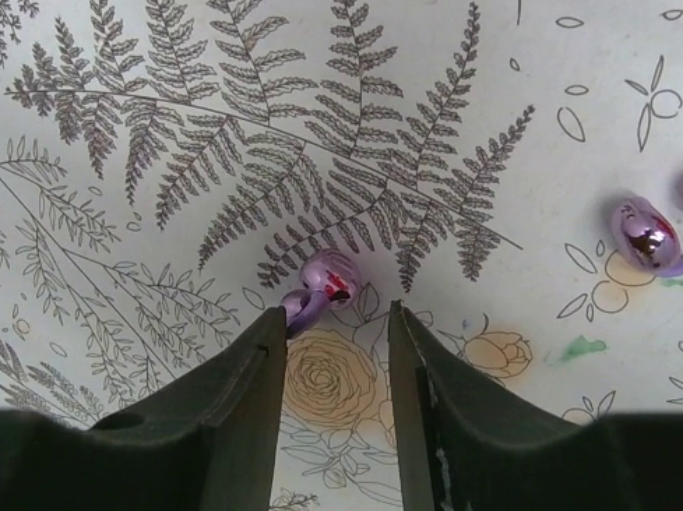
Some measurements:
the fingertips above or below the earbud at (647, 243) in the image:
below
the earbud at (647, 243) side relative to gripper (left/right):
right
